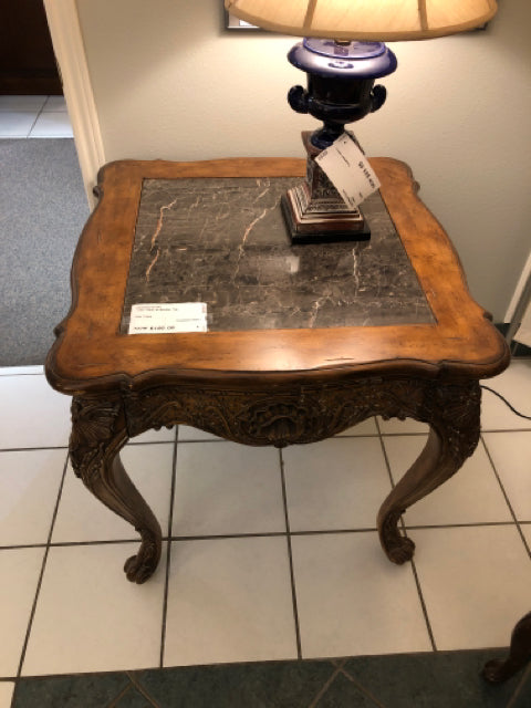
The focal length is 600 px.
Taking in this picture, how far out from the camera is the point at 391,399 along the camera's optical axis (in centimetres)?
113

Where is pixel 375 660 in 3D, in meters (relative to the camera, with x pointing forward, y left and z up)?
(1.37, -0.25, -0.70)

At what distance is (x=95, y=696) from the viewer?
1.31 meters

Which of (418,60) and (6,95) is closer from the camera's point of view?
(418,60)

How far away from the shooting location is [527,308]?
6.15 feet

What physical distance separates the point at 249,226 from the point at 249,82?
0.39m

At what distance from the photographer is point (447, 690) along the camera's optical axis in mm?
1330

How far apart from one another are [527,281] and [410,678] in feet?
3.84

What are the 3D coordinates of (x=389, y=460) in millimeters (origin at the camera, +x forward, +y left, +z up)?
(1757, -363, -312)

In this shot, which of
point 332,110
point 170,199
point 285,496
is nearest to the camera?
point 332,110

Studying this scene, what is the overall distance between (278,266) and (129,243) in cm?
32

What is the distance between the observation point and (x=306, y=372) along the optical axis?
1021 millimetres

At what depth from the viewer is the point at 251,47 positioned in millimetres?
1383

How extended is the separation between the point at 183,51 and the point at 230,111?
175 mm

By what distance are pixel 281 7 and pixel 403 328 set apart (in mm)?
562

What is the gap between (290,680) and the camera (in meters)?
1.34

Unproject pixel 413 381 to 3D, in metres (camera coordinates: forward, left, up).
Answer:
(1.10, -0.27, -0.05)

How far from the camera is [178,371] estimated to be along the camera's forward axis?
1019 millimetres

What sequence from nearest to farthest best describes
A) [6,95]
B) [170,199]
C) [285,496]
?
[170,199] < [285,496] < [6,95]

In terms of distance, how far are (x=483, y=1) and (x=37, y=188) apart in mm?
2382

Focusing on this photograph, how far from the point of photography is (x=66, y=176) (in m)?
2.92

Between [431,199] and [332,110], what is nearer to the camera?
[332,110]

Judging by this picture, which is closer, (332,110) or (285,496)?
(332,110)
